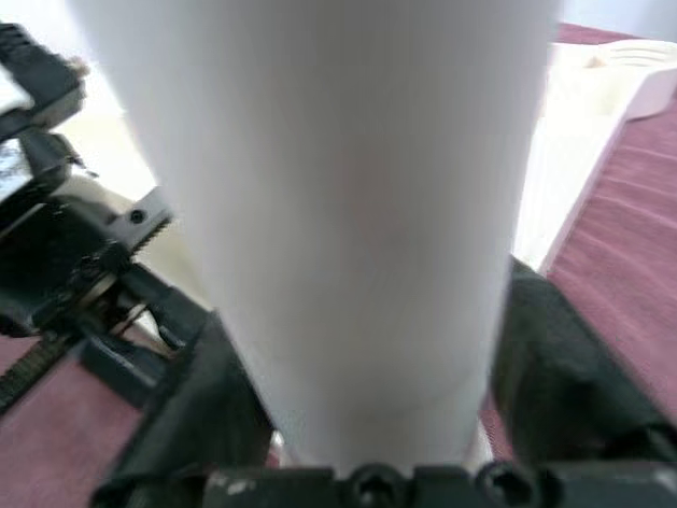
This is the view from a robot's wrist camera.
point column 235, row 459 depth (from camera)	6.5 cm
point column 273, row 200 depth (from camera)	5.2 cm
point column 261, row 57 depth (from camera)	4.2 cm
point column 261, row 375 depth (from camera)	6.3 cm
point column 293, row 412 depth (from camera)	6.4 cm
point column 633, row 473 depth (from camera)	5.3 cm
